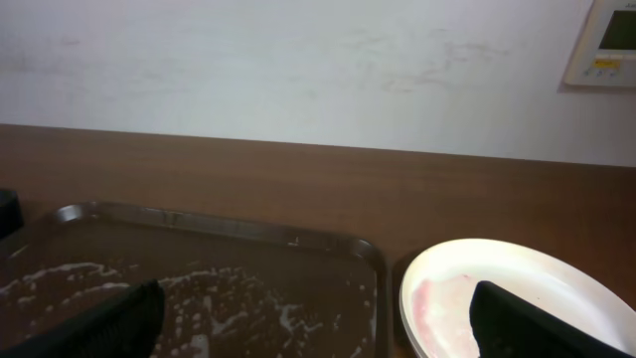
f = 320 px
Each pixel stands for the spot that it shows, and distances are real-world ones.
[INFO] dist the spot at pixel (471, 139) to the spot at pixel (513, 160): 8.5 cm
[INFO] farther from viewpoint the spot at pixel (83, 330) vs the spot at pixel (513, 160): the spot at pixel (513, 160)
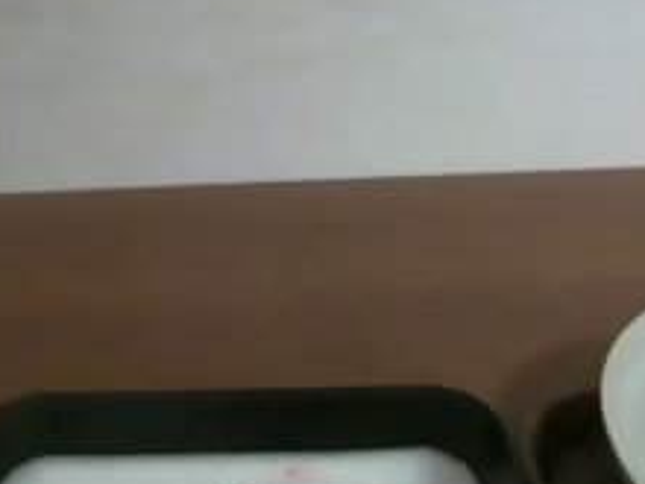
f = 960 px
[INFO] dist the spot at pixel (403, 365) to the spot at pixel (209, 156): 23.8 cm
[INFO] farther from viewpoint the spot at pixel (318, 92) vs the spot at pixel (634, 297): the spot at pixel (318, 92)
